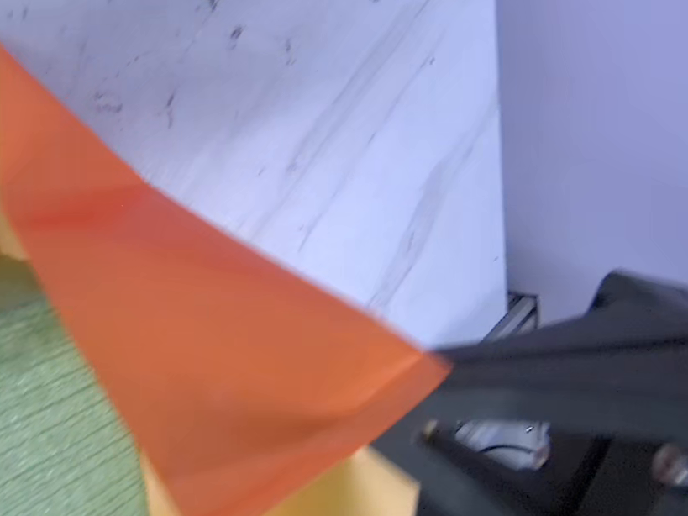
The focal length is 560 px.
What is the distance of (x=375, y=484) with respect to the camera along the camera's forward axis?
0.15 meters

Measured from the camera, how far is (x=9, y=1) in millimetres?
187

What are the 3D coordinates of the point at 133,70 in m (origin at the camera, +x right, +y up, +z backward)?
(-0.093, 0.079, -0.238)

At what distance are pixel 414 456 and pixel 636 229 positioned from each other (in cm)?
54.0

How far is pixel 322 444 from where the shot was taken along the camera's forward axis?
4.82 inches

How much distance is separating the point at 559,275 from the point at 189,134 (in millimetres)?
508

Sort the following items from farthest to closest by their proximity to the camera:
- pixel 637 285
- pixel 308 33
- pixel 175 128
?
1. pixel 308 33
2. pixel 175 128
3. pixel 637 285

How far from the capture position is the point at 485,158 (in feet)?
1.86

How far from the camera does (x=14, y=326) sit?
12.8cm

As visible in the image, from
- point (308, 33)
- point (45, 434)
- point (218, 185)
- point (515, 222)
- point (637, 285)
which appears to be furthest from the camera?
point (515, 222)

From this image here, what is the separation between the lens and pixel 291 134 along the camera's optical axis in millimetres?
335

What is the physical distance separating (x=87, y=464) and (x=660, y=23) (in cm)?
56.3

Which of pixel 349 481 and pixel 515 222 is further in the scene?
pixel 515 222

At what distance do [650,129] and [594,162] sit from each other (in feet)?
0.16

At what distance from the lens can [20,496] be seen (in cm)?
13.3

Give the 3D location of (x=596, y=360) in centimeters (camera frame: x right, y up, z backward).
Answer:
(5.4, -2.2, -15.0)

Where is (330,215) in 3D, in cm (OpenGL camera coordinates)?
(-1.2, 2.6, -37.6)

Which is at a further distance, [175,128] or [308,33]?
[308,33]

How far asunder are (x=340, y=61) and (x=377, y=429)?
28.1 centimetres

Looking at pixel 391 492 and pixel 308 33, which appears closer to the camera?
pixel 391 492

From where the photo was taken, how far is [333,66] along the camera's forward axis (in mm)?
362

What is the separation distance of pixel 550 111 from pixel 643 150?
0.08 meters

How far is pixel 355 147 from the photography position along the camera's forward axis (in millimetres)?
393
